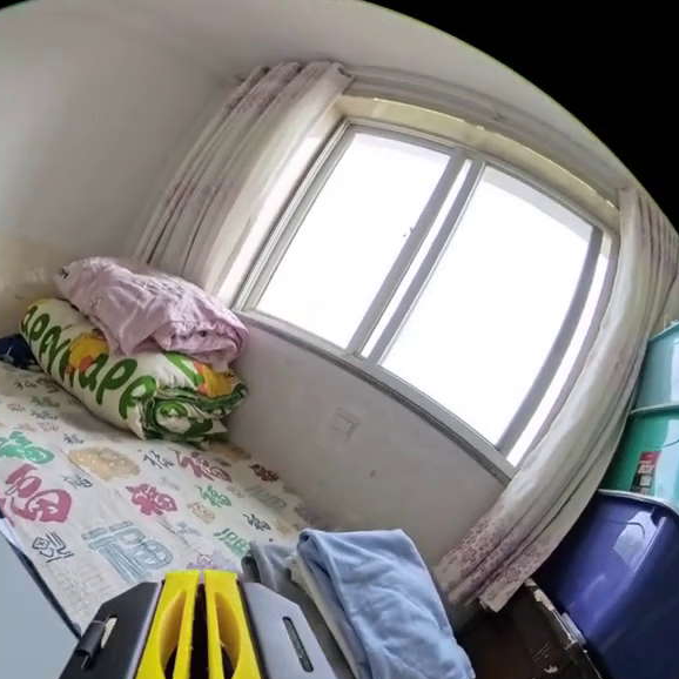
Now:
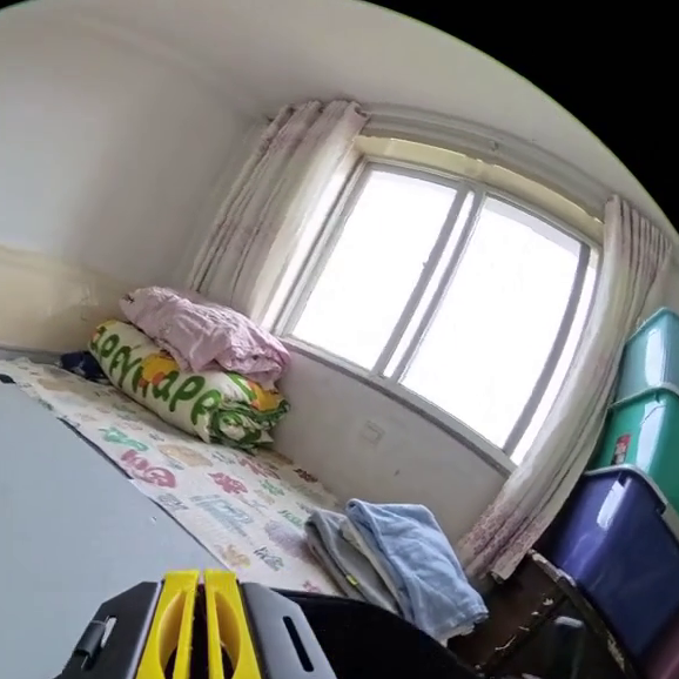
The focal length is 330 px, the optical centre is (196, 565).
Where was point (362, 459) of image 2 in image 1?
[331, 455]
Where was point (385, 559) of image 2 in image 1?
[345, 620]
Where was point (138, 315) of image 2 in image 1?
[71, 290]
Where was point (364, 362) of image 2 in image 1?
[338, 339]
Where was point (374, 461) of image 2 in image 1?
[345, 457]
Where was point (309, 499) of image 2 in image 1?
[263, 507]
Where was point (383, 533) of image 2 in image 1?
[345, 581]
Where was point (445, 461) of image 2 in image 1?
[431, 460]
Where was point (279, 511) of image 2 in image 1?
[216, 533]
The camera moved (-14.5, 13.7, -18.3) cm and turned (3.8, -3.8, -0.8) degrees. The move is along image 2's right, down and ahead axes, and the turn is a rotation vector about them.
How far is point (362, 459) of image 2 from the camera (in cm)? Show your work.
Same point in image 1: (331, 455)
Lens distortion: too large to triangulate
Estimated depth ≈ 129.1 cm
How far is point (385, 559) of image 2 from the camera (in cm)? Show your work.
Same point in image 1: (345, 620)
Lens distortion: too large to triangulate
Estimated depth ≈ 65.2 cm
